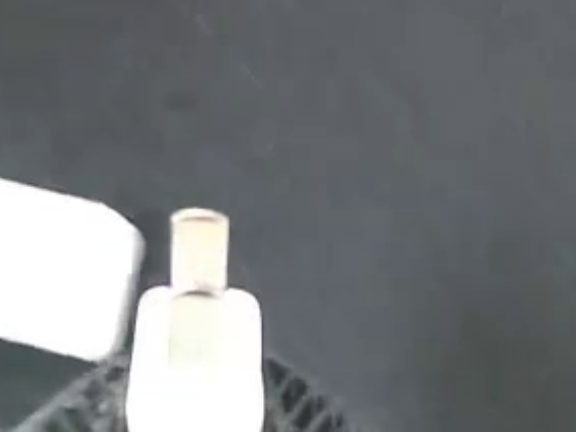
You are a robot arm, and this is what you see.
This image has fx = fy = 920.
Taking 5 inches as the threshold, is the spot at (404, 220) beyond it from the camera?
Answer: Yes.
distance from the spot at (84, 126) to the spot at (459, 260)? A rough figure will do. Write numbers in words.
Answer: Three inches.
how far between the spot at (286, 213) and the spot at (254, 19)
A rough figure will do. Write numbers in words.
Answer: Two inches.
